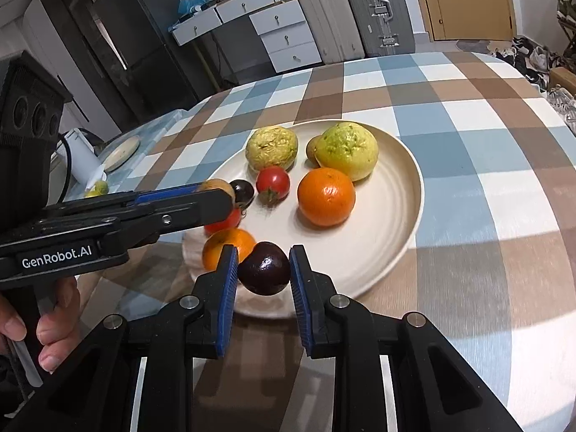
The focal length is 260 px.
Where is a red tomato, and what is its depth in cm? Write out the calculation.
Position in the image: (272, 184)
Edge pixels: (265, 168), (281, 199)
Size in pixels = sqrt((281 - 265)**2 + (199 - 168)**2) = 35 px
True size ~ 3.1 cm
Distance = focal length * true size / size in pixels = 260 * 3.1 / 35 = 23.0 cm
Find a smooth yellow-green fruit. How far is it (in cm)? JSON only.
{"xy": [348, 149], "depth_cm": 18.8}
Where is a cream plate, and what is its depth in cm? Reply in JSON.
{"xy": [126, 149], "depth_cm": 91.4}
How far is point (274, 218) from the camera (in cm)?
22.6
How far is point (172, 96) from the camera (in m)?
2.232
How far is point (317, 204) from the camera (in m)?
0.178
